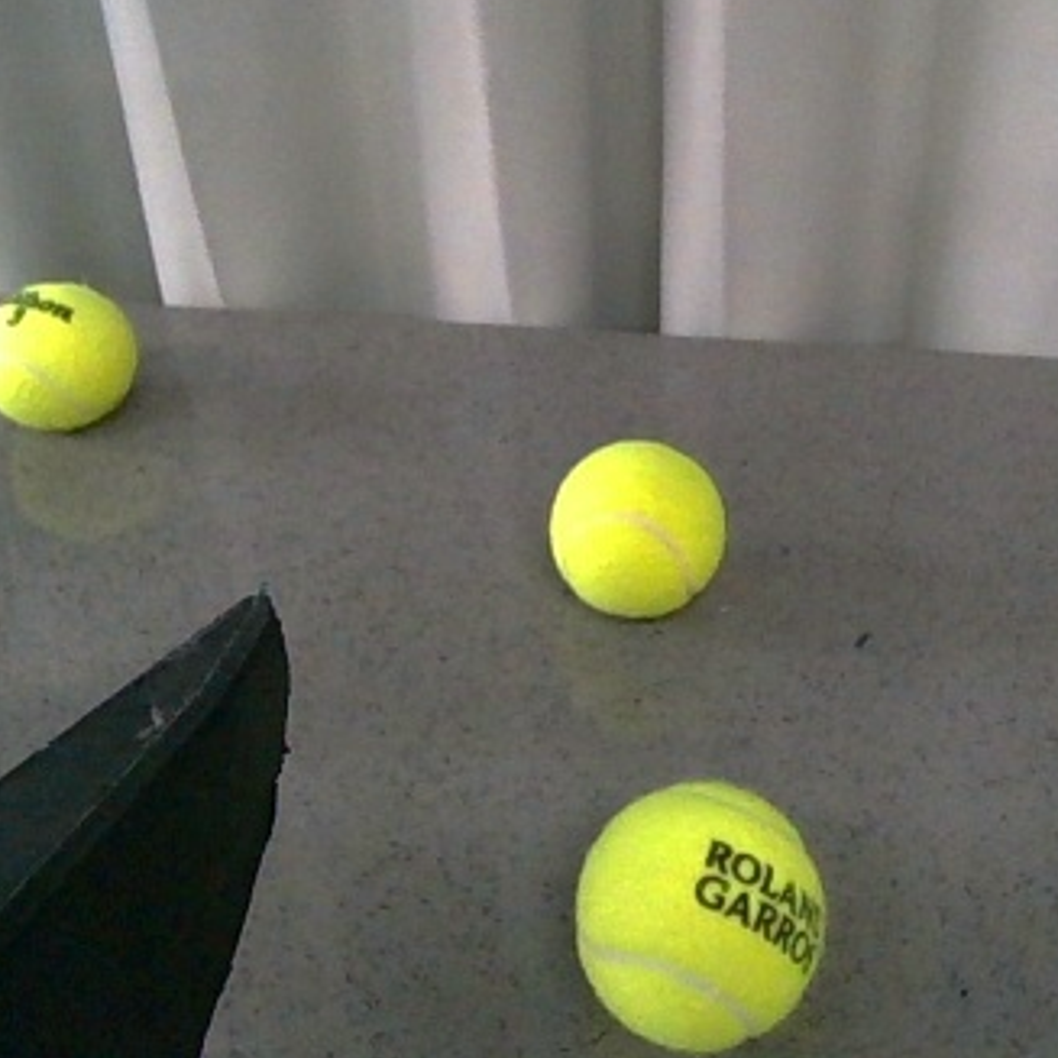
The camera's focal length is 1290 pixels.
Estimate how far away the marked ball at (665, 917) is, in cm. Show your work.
Physical span: about 6.7 cm
Endpoints: (577, 917), (826, 917)
Span in the image = 826 - 577 = 249 px
Distance = focal length * physical span / span in the image = 1290 * 6.7 / 249 = 34.7 cm
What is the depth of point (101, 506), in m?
0.564
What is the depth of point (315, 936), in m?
0.383
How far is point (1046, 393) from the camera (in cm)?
66.2
